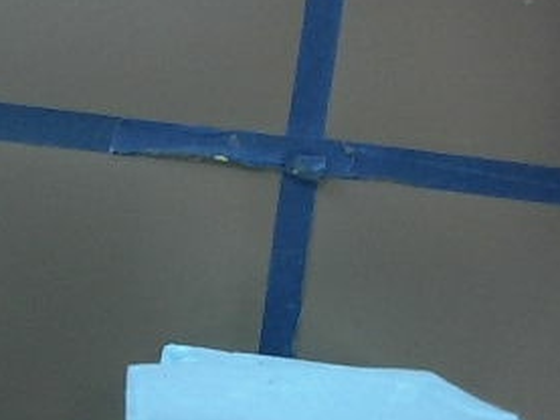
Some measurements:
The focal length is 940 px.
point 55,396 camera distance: 24 centimeters
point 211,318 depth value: 25 centimeters
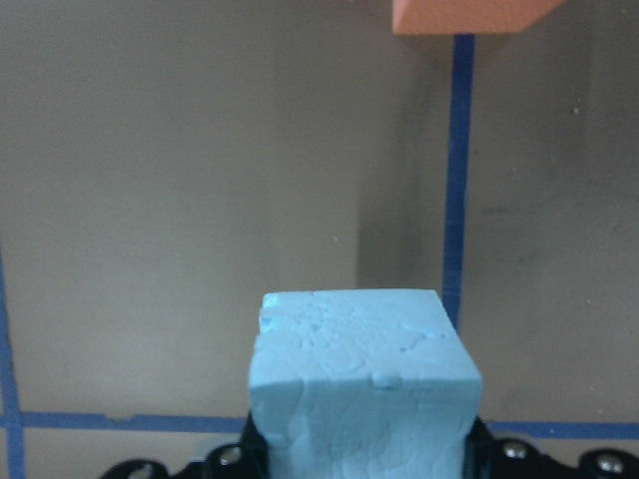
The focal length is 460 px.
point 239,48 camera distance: 22 centimeters
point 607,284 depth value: 24 centimeters
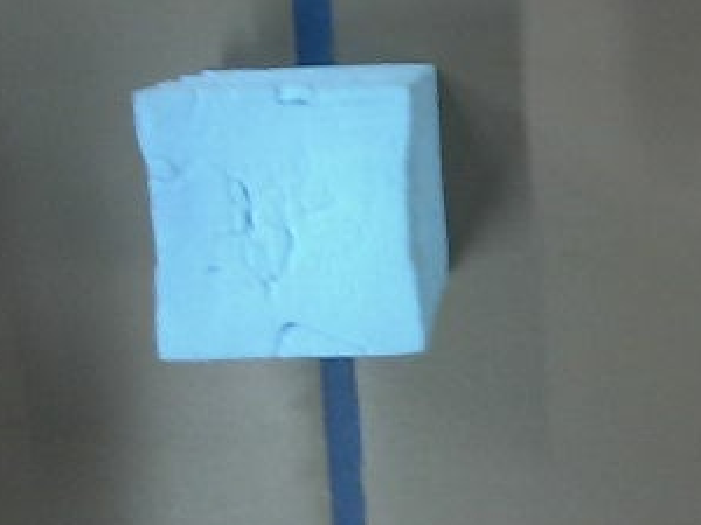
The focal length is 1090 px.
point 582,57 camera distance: 27 centimeters
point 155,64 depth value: 29 centimeters
